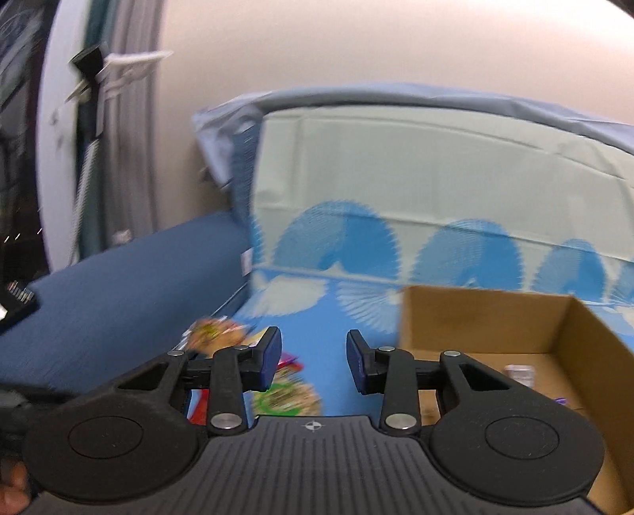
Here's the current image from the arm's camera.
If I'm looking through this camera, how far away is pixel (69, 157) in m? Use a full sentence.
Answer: Along the camera's viewing axis, pixel (69, 157) is 0.687 m out.
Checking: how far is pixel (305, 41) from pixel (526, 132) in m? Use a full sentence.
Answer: The segment joining pixel (305, 41) and pixel (526, 132) has a length of 0.651 m.
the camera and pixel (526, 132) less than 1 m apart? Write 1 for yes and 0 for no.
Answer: 1
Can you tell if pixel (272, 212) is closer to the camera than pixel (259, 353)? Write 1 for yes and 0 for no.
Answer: 0
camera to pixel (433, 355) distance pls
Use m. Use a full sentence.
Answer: Pixel (433, 355) appears at a camera distance of 0.391 m.
